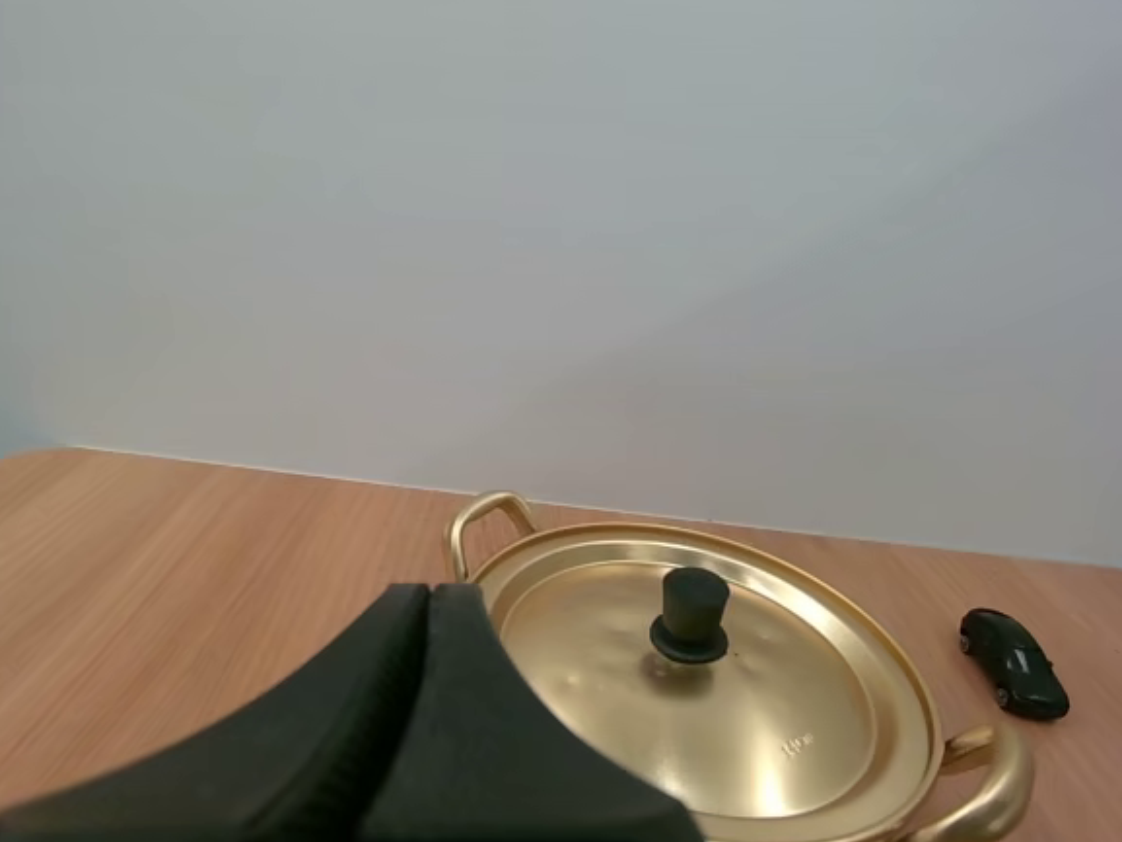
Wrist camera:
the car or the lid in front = lid
